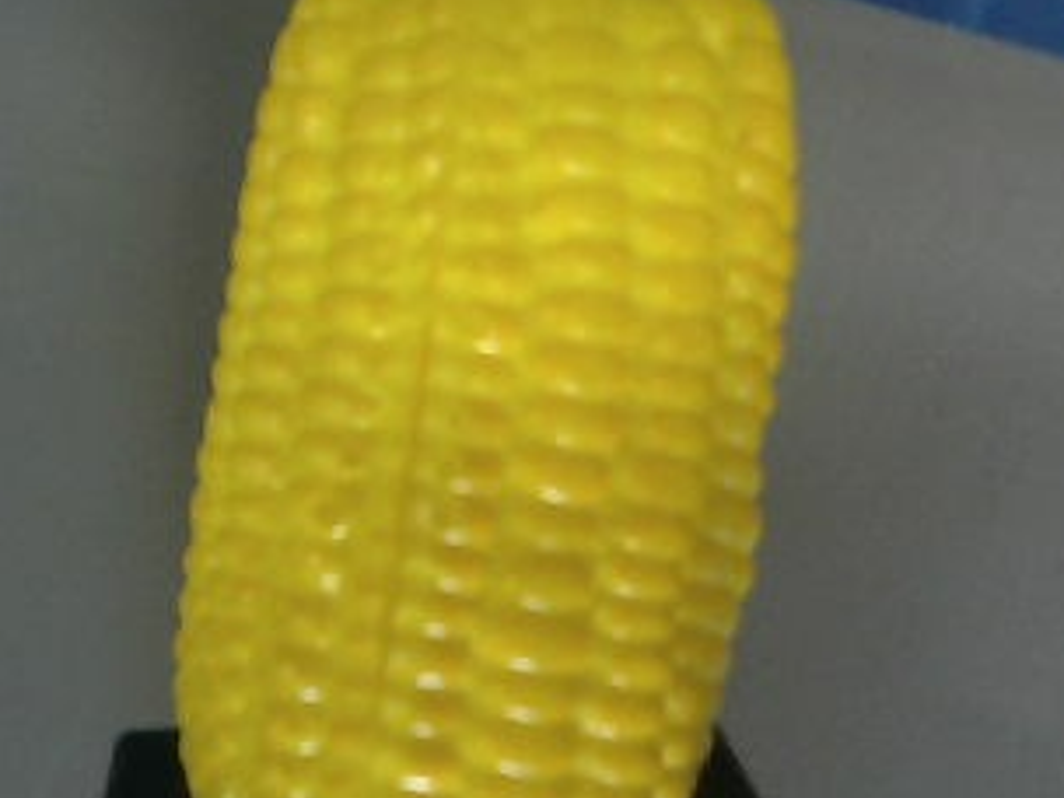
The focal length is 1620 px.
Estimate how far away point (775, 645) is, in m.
0.181
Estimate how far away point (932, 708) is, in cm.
18.0
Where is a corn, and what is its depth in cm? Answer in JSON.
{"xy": [474, 516], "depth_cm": 13.2}
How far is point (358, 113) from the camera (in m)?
0.142
